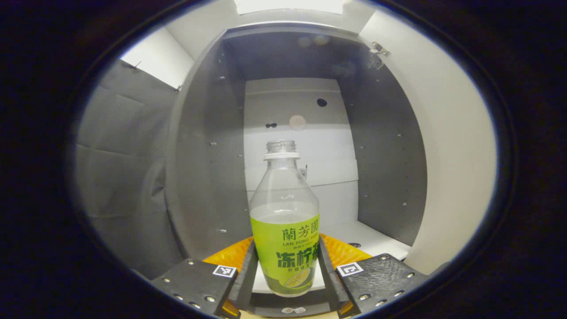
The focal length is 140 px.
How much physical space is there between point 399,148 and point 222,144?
37.3cm

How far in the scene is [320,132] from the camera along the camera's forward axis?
0.453m

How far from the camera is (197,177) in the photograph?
166 mm

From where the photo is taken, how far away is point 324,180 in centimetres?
42.8

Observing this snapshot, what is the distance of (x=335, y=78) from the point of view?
1.550 ft

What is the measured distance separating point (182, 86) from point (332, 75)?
54.3 cm

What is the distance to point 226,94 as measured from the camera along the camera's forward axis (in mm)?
280

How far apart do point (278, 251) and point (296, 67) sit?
554 mm

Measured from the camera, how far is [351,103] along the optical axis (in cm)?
40.9

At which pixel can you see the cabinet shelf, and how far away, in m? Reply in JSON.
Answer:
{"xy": [377, 241], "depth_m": 0.244}

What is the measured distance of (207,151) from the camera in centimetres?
20.0

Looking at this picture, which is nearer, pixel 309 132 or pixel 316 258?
pixel 316 258

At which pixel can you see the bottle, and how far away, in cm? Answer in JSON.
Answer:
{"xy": [285, 226], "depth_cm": 9.1}

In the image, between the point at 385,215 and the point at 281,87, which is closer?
the point at 385,215

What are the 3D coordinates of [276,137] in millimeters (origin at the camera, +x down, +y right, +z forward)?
(-88, -21, 449)

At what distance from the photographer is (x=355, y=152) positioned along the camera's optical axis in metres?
0.438

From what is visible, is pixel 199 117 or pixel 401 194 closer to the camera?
pixel 199 117

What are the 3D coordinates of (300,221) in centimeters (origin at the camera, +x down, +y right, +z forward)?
(4.9, 1.3, 9.3)

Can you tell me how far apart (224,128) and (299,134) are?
0.250 meters
